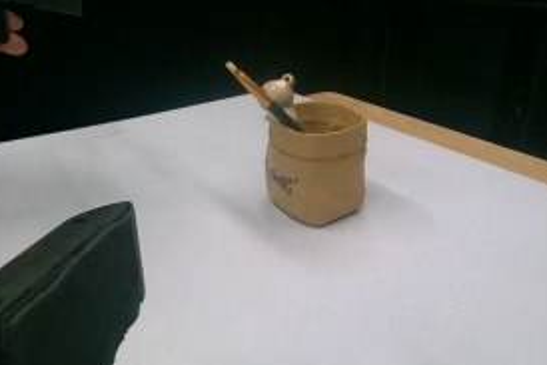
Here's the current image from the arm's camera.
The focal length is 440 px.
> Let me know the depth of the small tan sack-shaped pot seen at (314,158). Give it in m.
0.308 m.
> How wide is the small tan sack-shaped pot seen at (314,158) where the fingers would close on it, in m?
0.076 m.
